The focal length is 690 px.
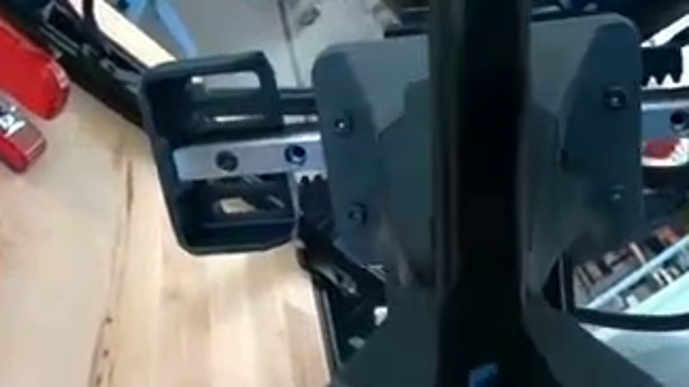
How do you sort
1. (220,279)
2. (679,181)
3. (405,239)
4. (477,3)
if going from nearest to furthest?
(477,3) < (405,239) < (679,181) < (220,279)

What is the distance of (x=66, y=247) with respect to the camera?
475 millimetres

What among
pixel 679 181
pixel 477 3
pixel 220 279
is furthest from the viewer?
pixel 220 279

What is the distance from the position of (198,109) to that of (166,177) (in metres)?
0.023

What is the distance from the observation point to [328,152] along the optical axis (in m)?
0.158

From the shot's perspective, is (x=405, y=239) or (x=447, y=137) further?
(x=405, y=239)

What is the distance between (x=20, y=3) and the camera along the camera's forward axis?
0.558 metres

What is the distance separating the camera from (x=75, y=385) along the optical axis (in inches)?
15.98

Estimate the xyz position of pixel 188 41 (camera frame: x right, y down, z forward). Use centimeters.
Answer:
(-71.0, -69.9, 323.3)

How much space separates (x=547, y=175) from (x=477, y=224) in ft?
0.277

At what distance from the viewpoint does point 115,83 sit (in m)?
0.620

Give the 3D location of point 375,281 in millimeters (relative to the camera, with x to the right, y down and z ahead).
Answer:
(39, 107, 834)

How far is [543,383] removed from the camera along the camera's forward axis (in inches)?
3.01

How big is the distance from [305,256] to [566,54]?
617 millimetres

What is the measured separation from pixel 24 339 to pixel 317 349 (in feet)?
0.998

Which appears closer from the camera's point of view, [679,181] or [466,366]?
[466,366]

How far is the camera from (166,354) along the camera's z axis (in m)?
0.485

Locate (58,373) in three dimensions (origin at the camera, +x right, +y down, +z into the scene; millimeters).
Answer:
(-161, 102, 402)

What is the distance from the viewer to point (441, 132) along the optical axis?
81 mm

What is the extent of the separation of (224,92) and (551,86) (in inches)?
3.66

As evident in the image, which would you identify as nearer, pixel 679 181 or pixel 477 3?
pixel 477 3

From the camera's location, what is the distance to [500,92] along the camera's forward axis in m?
0.078

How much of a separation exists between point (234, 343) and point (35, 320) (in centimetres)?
17.5
